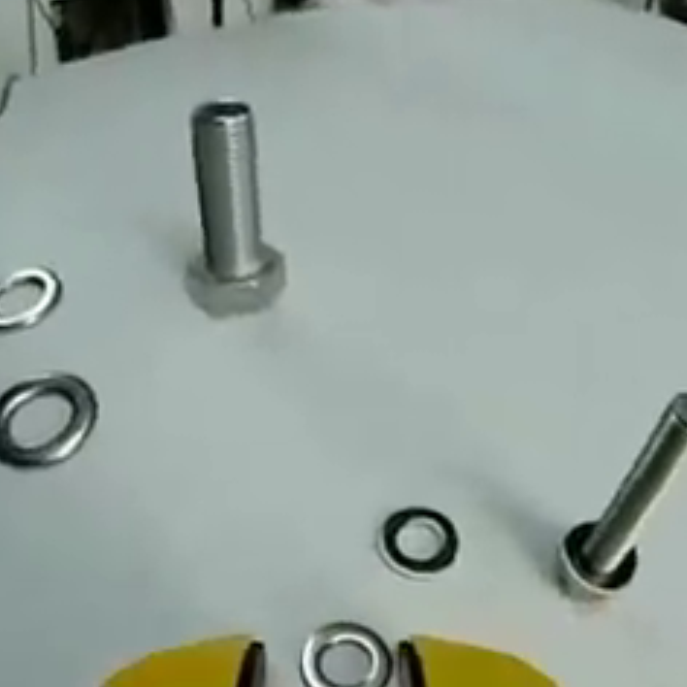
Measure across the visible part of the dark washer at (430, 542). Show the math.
Real size ~ 1.9 cm
Endpoints: (379, 542), (458, 542)
Size in the image = 458 - 379 = 79 px
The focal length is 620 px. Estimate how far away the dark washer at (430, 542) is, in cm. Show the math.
Distance from the camera = focal length * real size / size in the image = 620 * 1.9 / 79 = 14.9 cm
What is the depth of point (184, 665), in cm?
8.9
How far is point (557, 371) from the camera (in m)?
0.183
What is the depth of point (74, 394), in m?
0.177
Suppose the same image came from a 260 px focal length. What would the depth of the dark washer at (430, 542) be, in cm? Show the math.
Distance from the camera = focal length * real size / size in the image = 260 * 1.9 / 79 = 6.3 cm
